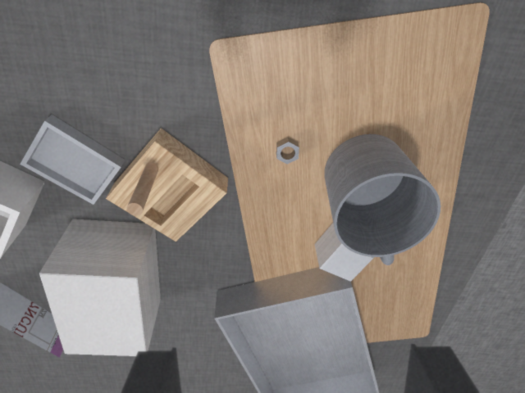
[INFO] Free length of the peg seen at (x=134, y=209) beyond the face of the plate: 60mm
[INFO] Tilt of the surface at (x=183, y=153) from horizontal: 90 deg
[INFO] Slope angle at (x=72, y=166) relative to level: 0 deg
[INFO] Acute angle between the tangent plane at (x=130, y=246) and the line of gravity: 0 deg
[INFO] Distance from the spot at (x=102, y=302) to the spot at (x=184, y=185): 129mm
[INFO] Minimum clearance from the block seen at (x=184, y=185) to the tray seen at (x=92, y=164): 5mm
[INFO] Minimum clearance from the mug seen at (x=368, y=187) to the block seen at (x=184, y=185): 89mm
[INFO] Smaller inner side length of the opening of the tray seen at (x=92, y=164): 45mm
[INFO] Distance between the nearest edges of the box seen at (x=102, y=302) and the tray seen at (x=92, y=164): 29mm
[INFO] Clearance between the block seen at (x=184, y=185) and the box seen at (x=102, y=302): 15mm
